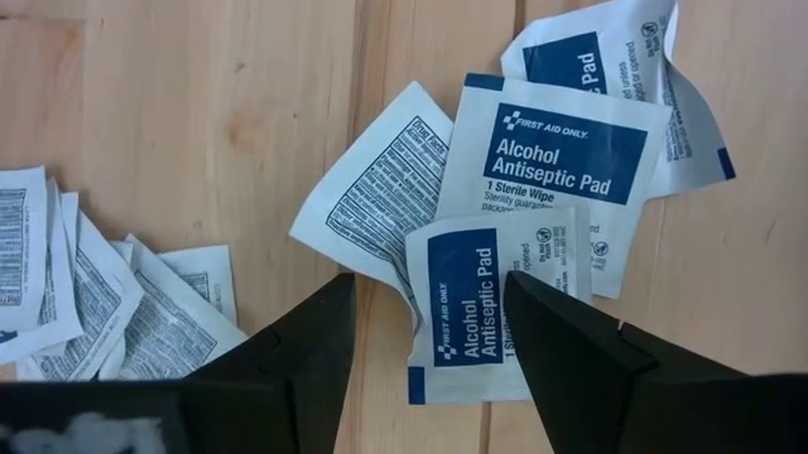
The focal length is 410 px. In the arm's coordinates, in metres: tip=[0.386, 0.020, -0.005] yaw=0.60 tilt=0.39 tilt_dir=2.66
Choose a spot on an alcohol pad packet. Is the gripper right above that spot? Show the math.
Alcohol pad packet: pixel (553, 146)
Where the gripper would land: (441, 296)
Gap right in the picture ≈ 0.027 m
Gap up in the picture ≈ 0.038 m
Picture right, in the arm's axes = (cos(yaw), sin(yaw)) = (cos(0.60), sin(0.60)) = (0.825, 0.565)
Picture up, in the arm's axes = (-sin(yaw), cos(yaw)) = (-0.565, 0.825)
Move = gap right * picture right + gap up * picture up = 0.027 * (0.825, 0.565) + 0.038 * (-0.565, 0.825) = (0.001, 0.047) m
Target = tip + move = (0.386, 0.020) + (0.001, 0.047) = (0.387, 0.067) m
Length of the move = sqrt(0.001^2 + 0.047^2) = 0.047 m
Lined up (within 0.02 m)? 0.047 >= 0.02, so no
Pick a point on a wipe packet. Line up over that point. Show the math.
Wipe packet: pixel (463, 250)
Where the gripper would land: (441, 296)
Gap right in the picture ≈ 0.006 m
Gap up in the picture ≈ 0.012 m
Picture right, in the arm's axes = (cos(yaw), sin(yaw)) = (cos(0.60), sin(0.60)) = (0.825, 0.565)
Picture up, in the arm's axes = (-sin(yaw), cos(yaw)) = (-0.565, 0.825)
Move = gap right * picture right + gap up * picture up = 0.006 * (0.825, 0.565) + 0.012 * (-0.565, 0.825) = (-0.002, 0.013) m
Target = tip + move = (0.386, 0.020) + (-0.002, 0.013) = (0.384, 0.033) m
Length of the move = sqrt((-0.002)^2 + 0.013^2) = 0.013 m
Lined up before moving (within 0.02 m)? 0.013 < 0.02, so yes
